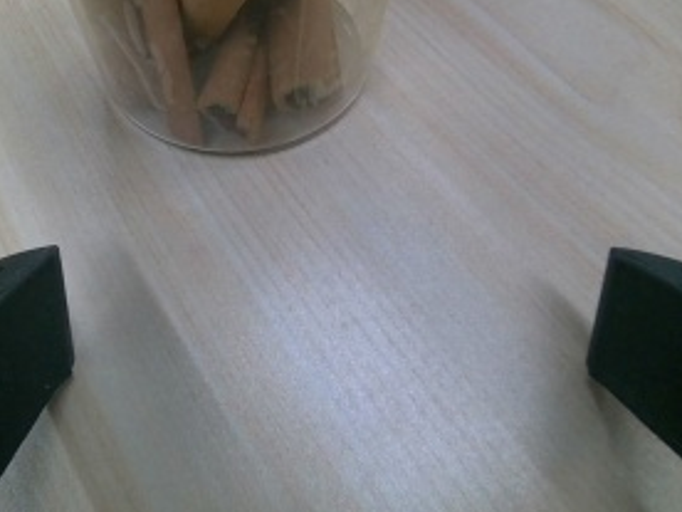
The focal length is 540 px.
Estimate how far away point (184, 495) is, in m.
0.086
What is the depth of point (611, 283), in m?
0.079
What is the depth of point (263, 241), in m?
0.107
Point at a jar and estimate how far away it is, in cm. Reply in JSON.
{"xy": [233, 21], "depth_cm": 9.4}
